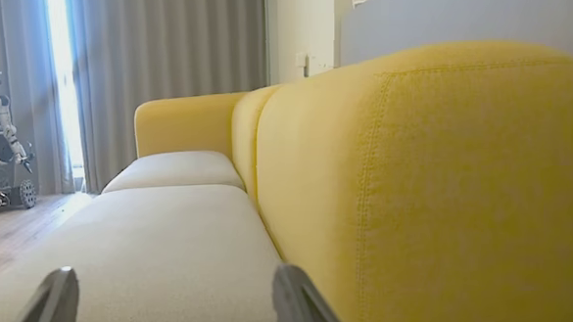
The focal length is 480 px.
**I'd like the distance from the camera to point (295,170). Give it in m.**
0.91 m

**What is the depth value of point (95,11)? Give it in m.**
3.61 m

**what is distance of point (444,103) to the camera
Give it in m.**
0.59 m

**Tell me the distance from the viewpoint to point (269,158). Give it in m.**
1.29 m

